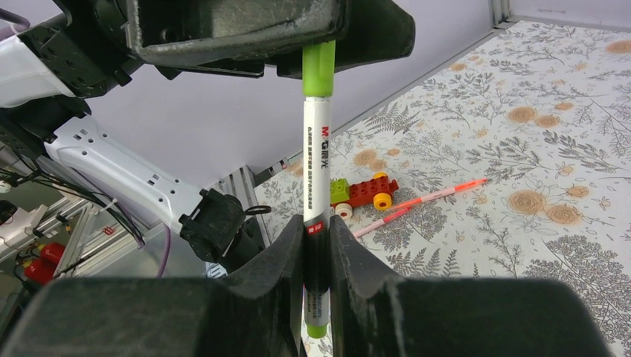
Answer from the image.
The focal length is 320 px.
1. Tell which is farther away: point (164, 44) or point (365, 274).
Point (164, 44)
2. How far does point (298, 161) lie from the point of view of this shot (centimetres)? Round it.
70 cm
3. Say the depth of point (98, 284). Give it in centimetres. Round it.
3 cm
